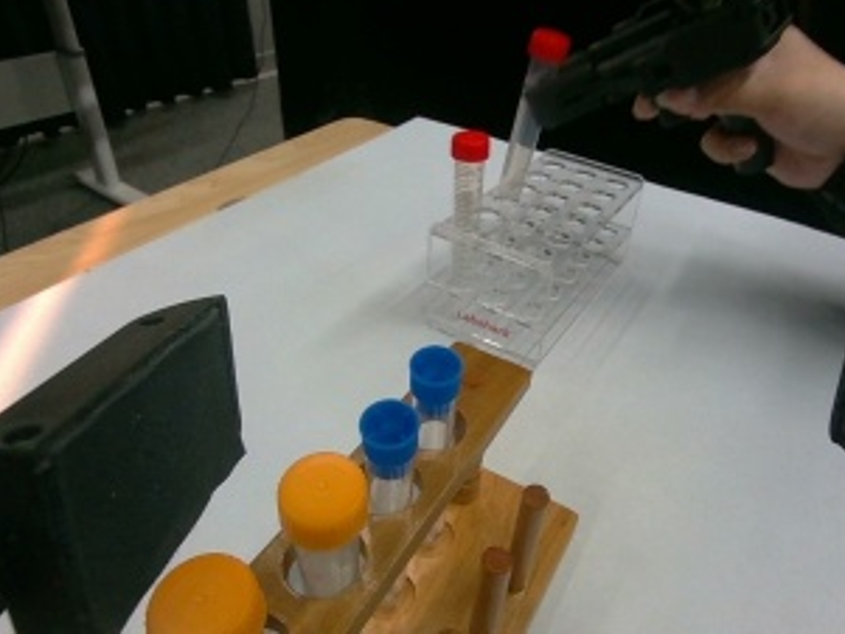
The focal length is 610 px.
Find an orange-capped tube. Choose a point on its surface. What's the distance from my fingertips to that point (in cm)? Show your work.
Where the fingertips would meet: pixel (529, 338), depth: about 11.4 cm
Orange-capped tube: pixel (321, 486), depth: about 14.2 cm
Ahead = object depth - fingertip depth = 14.2 - 11.4 = 2.8 cm
Right of the fingertips: about -4.6 cm
Down from the fingertips: about 3.7 cm
Distance = sqrt(ahead^2 + right^2 + down^2) = sqrt(2.8^2 + (-4.6)^2 + 3.7^2) = 6.5 cm
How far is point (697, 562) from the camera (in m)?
0.273
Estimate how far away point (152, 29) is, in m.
2.153
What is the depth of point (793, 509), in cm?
30.0
